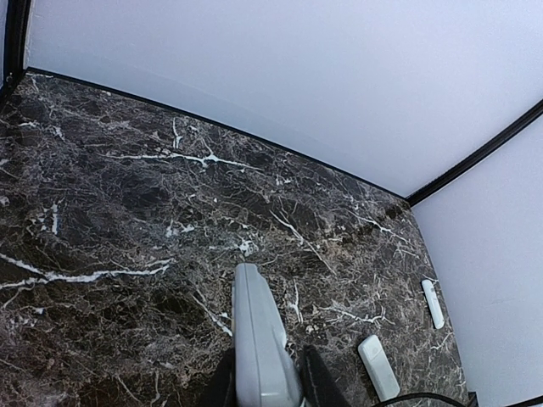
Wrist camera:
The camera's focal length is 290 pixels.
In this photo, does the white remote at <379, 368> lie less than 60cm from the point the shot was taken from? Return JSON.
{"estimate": true}

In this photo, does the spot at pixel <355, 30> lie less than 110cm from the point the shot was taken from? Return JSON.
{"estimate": true}

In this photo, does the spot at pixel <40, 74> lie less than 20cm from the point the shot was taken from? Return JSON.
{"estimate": false}

